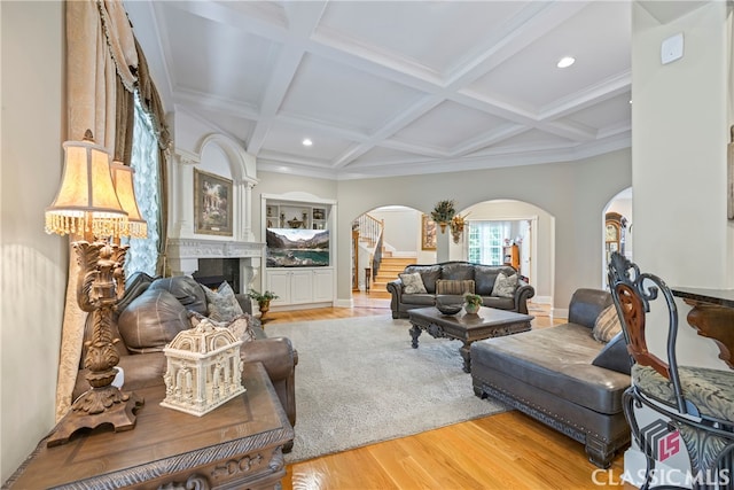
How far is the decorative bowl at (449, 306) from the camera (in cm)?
371.5
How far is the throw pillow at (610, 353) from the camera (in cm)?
197.1
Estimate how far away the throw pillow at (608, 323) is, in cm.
270.1
